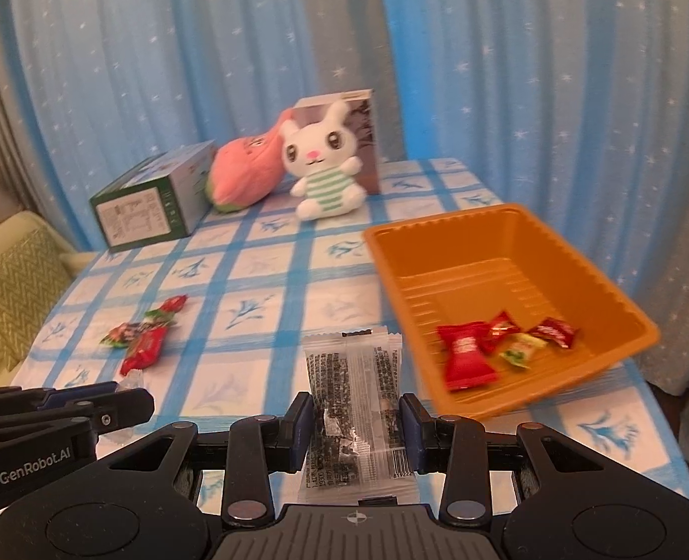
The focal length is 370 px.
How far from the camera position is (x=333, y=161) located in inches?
22.53

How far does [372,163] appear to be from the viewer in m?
0.643

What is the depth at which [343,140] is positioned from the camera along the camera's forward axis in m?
0.567

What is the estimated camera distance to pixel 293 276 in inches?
19.49

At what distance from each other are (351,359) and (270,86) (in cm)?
88.3

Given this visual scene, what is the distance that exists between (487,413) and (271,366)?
226mm

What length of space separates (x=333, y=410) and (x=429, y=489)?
154 mm

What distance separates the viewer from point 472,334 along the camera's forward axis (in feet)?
1.076

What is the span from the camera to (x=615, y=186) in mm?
738

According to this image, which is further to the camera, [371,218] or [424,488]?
[371,218]

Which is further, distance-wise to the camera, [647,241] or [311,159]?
[647,241]

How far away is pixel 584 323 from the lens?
32.5cm

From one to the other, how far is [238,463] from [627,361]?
379 millimetres

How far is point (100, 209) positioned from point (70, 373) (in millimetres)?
360

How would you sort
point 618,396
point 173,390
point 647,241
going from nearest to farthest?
1. point 618,396
2. point 173,390
3. point 647,241

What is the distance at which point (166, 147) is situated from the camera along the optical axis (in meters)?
0.943

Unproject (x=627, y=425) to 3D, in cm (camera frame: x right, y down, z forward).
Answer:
(24.6, 12.0, 23.9)

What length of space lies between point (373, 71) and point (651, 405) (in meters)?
0.769

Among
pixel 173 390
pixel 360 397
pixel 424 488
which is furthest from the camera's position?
pixel 173 390

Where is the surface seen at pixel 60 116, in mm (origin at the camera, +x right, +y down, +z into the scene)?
(-1030, -623, 979)

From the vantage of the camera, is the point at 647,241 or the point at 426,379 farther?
the point at 647,241

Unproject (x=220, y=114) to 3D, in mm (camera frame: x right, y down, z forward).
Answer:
(-331, -448, 901)

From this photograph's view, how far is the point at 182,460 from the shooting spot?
2.72 inches
